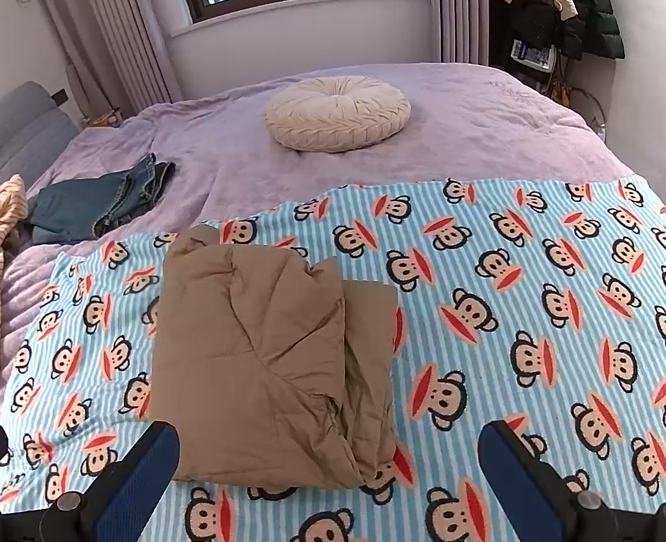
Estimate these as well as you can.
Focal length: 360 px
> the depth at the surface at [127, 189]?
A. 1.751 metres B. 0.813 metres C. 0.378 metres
B
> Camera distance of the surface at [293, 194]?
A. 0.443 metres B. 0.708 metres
B
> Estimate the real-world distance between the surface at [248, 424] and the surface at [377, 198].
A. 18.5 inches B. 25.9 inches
A
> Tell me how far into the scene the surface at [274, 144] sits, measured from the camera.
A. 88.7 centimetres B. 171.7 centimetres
A
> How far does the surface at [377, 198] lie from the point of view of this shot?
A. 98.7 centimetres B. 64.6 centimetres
B
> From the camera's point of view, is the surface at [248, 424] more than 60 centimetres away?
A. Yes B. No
B
